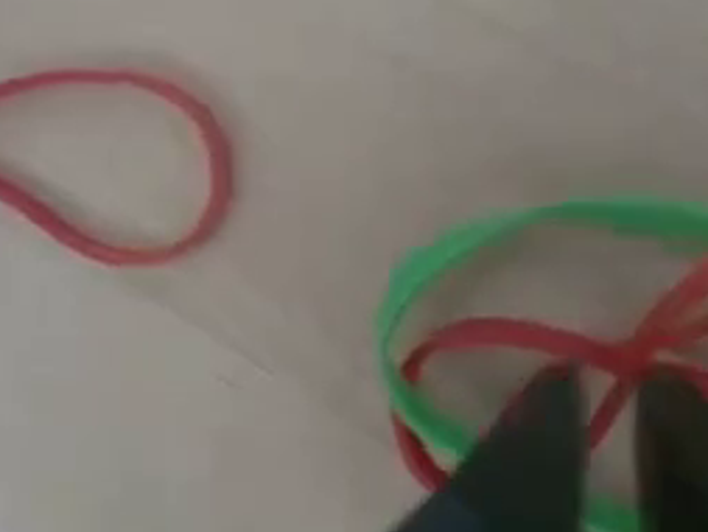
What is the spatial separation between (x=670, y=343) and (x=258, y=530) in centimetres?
6.5

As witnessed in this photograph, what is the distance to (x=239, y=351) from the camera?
0.131 metres

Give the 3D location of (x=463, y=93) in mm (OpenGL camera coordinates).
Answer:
(14, 22, -113)

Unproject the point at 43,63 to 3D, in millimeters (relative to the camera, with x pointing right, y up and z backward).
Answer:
(-40, 27, -129)

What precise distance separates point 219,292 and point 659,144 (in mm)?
62

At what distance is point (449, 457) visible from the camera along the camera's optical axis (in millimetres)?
122

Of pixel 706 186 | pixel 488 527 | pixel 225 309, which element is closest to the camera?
pixel 488 527

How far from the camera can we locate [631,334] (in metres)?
0.113

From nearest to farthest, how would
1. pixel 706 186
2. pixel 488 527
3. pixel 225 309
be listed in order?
pixel 488 527
pixel 706 186
pixel 225 309

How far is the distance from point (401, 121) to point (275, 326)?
0.033 metres

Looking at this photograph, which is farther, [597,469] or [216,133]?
[216,133]

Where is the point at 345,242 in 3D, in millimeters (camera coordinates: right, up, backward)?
(0, 3, -122)

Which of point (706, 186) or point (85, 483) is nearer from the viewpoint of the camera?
point (706, 186)

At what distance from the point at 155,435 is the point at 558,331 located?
0.060m

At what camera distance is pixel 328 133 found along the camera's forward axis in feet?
0.392

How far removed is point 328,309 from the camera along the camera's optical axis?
0.411 ft

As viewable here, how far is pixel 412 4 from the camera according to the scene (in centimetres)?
11.3

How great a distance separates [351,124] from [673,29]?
42 mm

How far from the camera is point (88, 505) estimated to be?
0.144 meters

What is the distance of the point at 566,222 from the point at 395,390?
32 millimetres

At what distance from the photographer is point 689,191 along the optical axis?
10.8 cm

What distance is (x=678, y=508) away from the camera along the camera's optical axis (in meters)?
0.072

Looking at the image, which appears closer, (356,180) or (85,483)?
(356,180)
